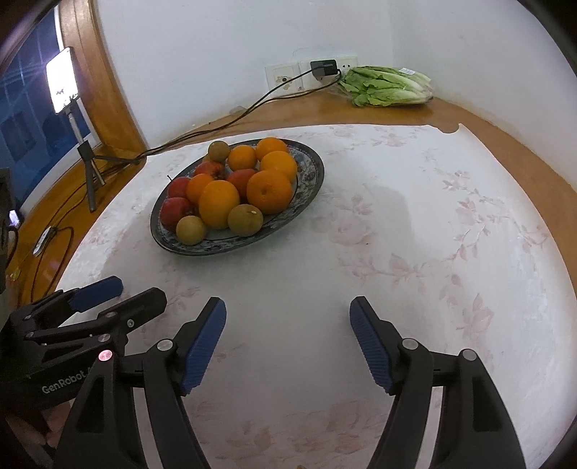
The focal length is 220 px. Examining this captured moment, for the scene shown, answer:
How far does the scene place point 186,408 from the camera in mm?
95

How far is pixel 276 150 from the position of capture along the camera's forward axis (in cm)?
19.9

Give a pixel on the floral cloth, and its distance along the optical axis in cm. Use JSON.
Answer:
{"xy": [397, 235], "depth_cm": 14.8}

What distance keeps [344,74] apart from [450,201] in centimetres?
39.3

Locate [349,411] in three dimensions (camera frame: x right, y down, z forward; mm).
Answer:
(31, 84, 85)

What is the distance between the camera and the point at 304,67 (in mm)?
433

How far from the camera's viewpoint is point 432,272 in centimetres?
12.3

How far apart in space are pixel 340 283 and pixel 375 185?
104mm

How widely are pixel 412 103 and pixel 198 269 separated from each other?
0.46 meters

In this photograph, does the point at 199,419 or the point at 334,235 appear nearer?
the point at 199,419

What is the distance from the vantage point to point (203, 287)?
0.494 feet

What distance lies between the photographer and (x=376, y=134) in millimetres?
250

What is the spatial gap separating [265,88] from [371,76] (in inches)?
9.97

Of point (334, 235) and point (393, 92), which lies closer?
point (334, 235)

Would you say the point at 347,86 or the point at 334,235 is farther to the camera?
the point at 347,86

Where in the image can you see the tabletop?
(523, 159)

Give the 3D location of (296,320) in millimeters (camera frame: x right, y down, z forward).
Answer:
(5, 45, 125)

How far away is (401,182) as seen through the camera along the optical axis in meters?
0.18

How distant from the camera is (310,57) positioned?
1.371 ft
